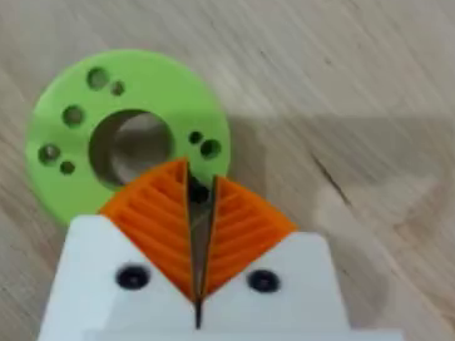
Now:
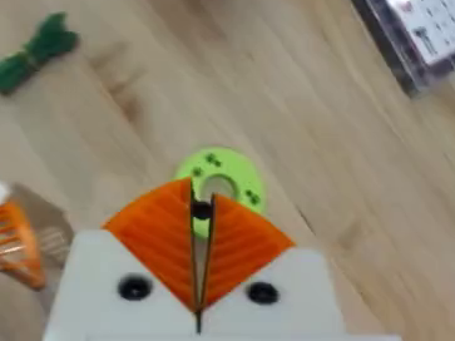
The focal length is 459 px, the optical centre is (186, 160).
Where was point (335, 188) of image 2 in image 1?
[393, 118]
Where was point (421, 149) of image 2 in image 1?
out of view
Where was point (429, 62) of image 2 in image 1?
out of view
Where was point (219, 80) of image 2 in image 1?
out of view
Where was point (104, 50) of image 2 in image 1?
out of view
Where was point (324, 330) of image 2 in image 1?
on the gripper
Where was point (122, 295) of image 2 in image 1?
on the gripper
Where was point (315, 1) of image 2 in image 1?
out of view
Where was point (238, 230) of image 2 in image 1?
on the gripper
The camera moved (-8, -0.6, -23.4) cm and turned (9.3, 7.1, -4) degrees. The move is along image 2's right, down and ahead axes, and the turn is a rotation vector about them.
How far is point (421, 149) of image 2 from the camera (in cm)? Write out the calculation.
Same point in image 1: out of view, so can't triangulate
Depth: about 49.4 cm
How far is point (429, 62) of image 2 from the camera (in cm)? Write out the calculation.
Same point in image 1: out of view, so can't triangulate
Depth: about 47.2 cm
